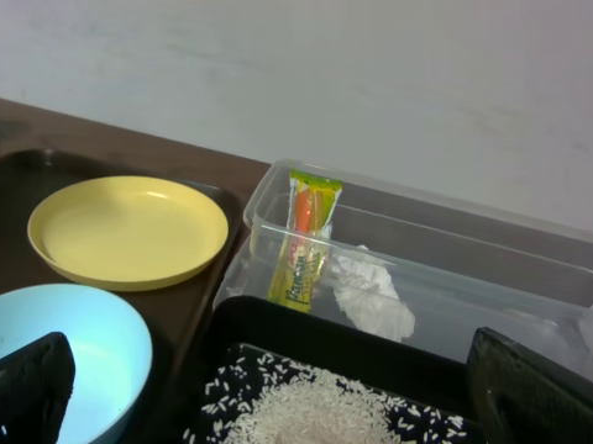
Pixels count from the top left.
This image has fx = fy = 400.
**Is there a white tissue in view?**
Yes

**What distance is the point at <592, 317> from the camera at? Answer in centimeters. Reply in plain English.**
Looks like 37.1 cm.

**What distance is the point at <225, 56> from the camera at? Answer in centimeters. Reply in plain English.**
55.2 cm, roughly.

**Is it the case that the snack wrapper is closer to the camera than the point at <198, 276>?**
Yes

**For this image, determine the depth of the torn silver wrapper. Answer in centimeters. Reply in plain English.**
I can't tell, because I don't see any torn silver wrapper.

